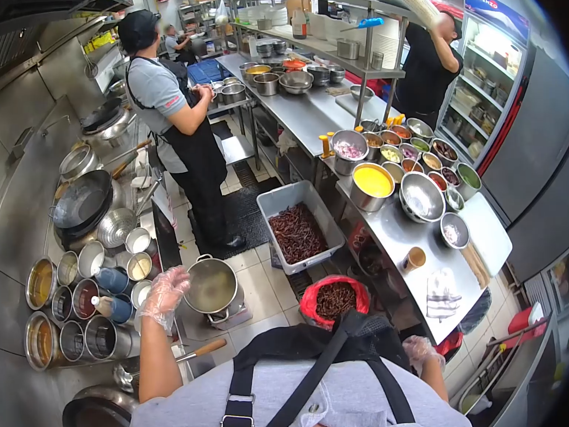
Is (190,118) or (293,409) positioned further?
(190,118)

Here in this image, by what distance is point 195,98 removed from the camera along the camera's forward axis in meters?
0.94

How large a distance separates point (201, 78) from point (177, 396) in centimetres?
323.7

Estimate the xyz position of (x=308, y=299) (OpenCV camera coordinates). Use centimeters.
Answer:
(11.7, 38.7, 97.5)

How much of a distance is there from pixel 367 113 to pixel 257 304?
1.40 m

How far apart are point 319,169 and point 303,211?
342 mm

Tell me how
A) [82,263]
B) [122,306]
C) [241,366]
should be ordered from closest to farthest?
[241,366] < [122,306] < [82,263]

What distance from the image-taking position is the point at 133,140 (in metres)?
1.50

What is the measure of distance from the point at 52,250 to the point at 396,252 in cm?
192.3

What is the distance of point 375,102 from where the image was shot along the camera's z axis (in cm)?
126.1

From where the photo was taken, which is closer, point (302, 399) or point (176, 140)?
point (302, 399)

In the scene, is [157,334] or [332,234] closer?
[157,334]

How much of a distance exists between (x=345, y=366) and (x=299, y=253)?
3.321 feet

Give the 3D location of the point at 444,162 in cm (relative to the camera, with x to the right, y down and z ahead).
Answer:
(83.5, -26.0, 93.3)

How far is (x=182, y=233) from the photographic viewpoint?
1713 millimetres

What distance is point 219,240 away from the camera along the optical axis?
1.47m

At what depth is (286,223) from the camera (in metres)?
1.35

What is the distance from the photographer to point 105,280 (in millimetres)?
577

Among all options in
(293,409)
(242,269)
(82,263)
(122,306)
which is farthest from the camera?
(242,269)

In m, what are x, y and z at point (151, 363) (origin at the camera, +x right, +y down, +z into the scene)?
(-0.250, 0.297, 0.313)

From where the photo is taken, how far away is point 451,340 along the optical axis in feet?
2.74

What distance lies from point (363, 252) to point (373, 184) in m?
0.40

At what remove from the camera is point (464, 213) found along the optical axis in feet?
2.60
